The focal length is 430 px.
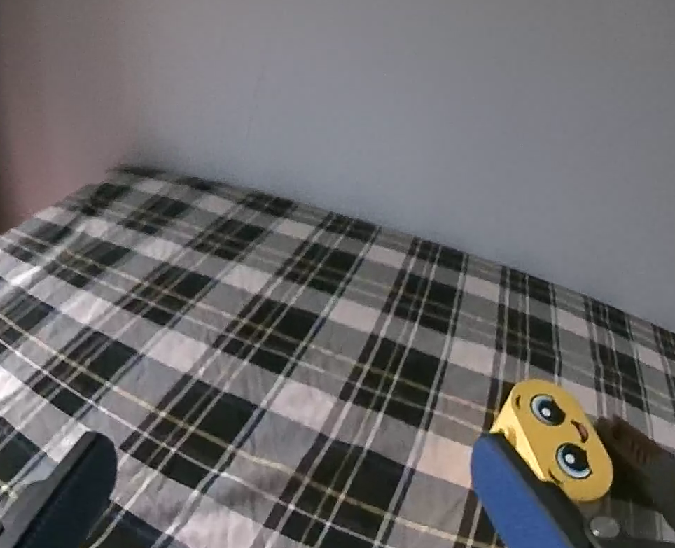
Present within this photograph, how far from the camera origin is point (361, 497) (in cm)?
14.7

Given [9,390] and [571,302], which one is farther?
[571,302]

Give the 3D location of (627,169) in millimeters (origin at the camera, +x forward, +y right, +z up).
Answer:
(243, 203, 77)

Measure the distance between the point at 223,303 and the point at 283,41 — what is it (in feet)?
0.663

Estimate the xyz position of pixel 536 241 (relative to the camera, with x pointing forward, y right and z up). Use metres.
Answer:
(0.295, 0.148, 0.026)

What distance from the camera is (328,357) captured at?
0.207 metres

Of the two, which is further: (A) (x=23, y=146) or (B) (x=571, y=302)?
(A) (x=23, y=146)

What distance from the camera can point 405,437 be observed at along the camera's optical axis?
173mm

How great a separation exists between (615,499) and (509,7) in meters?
0.285

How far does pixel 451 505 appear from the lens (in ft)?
0.482

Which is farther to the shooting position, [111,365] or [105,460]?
[111,365]

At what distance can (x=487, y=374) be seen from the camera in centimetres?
21.1

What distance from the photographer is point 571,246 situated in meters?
0.285

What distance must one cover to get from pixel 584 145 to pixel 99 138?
44.5cm

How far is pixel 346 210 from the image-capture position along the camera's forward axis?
339 mm

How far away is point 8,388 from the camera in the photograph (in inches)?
6.12

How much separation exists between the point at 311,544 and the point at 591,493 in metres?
0.103
